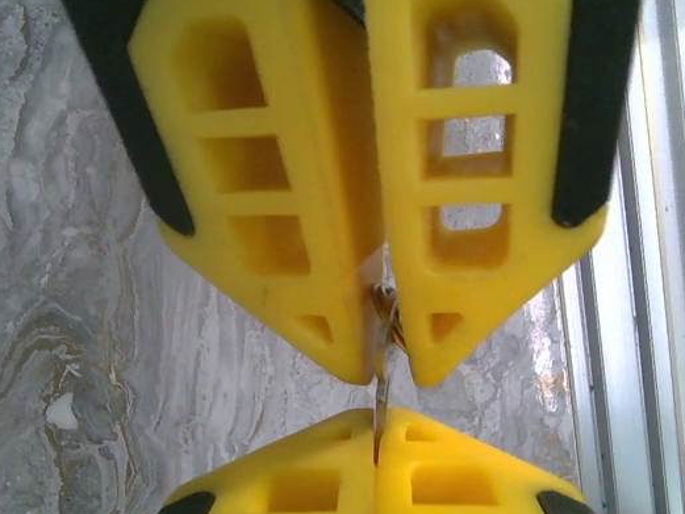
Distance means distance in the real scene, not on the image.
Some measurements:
(1) I'd like to know the distance between pixel 207,443 and pixel 433,360. A rough figure will do. Answer in a sentence.
Solution: distance from pixel 207,443 to pixel 433,360 is roughly 0.26 m
(2) Are the camera and pixel 569,380 less than 0.5 m apart? True or false?
Solution: true
(3) Which is nearer to the camera, would you say: pixel 433,360 or pixel 226,380? Answer in a sentence.
Solution: Measured from the camera, the closer of pixel 433,360 and pixel 226,380 is pixel 433,360.
